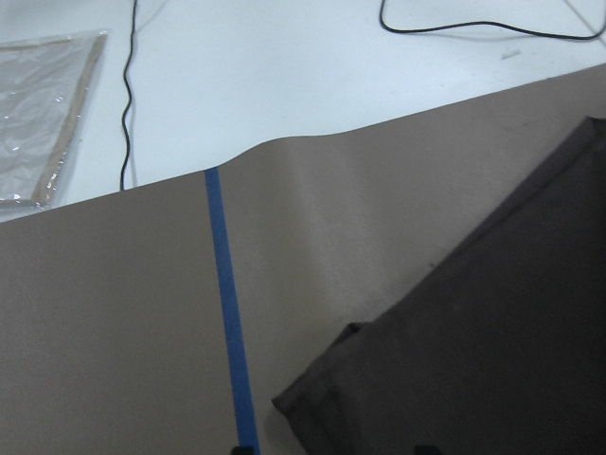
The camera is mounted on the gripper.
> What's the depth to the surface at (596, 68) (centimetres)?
Estimated at 30.9 cm.
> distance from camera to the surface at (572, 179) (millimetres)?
I'd estimate 271 mm.
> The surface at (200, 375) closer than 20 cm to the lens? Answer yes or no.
no
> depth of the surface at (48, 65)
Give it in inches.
22.8 in.
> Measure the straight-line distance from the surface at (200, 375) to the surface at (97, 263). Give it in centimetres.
Roughly 11.0 cm in a straight line.
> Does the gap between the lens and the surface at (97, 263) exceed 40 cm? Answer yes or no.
no
